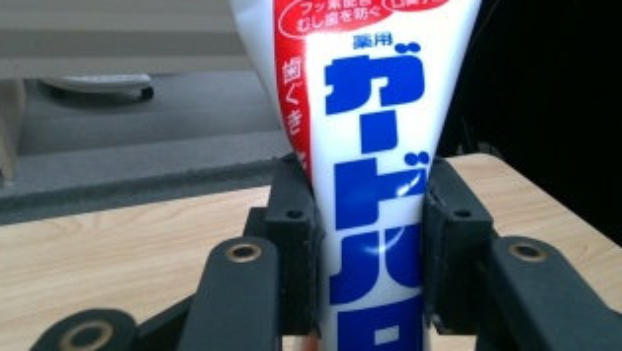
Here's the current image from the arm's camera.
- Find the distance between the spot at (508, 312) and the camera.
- 0.064 m
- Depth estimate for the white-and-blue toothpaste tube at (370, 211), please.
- 0.085 m
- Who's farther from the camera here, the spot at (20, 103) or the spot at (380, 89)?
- the spot at (20, 103)
